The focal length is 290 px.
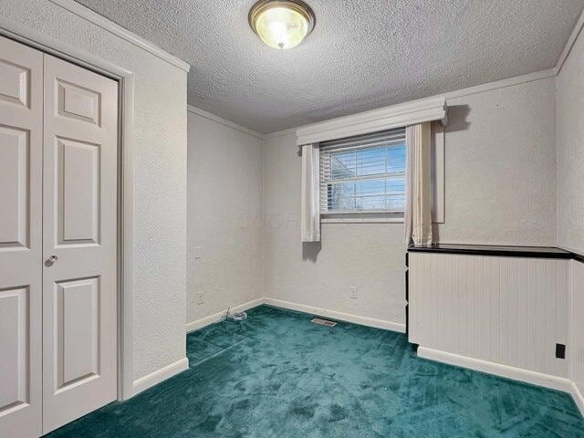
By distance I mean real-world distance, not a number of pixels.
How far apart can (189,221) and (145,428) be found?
1.89m

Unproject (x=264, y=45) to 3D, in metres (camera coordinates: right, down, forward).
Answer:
(-0.20, -1.22, 2.05)

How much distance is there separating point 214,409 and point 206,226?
75.8 inches

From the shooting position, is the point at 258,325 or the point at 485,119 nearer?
the point at 485,119

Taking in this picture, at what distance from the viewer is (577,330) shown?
185 cm

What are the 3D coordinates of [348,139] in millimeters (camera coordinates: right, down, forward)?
(655, -931, 3404)

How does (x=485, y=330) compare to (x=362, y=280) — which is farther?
(x=362, y=280)

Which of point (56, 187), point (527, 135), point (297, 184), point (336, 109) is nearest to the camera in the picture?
point (56, 187)

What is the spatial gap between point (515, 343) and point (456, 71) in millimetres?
2149

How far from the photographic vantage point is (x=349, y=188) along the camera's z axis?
11.3 ft

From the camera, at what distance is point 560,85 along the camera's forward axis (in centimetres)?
224

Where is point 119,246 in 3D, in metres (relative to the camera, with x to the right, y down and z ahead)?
(-1.12, 0.18, 1.89)

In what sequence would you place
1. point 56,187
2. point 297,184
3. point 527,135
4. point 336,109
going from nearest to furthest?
point 56,187
point 527,135
point 336,109
point 297,184

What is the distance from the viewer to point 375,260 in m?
3.22

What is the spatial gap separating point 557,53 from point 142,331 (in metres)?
3.54

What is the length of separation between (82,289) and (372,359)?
2173mm

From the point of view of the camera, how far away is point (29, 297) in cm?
154

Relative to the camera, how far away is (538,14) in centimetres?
171

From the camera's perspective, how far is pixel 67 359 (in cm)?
167

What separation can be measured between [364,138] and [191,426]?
301 centimetres

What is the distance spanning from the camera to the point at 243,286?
3754mm

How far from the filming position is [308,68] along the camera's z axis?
7.68 feet
